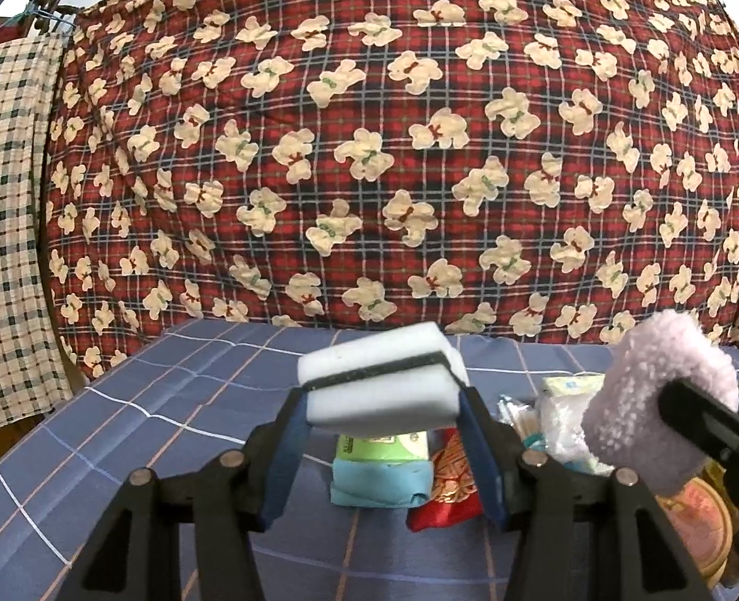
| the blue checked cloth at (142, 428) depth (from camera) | 247 millimetres. |
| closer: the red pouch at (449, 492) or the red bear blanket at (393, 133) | The red pouch. |
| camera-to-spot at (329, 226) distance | 442 millimetres. |
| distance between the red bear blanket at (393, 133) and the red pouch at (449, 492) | 399 millimetres. |
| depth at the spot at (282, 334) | 483 millimetres. |
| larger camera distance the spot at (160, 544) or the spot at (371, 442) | The spot at (371, 442). |
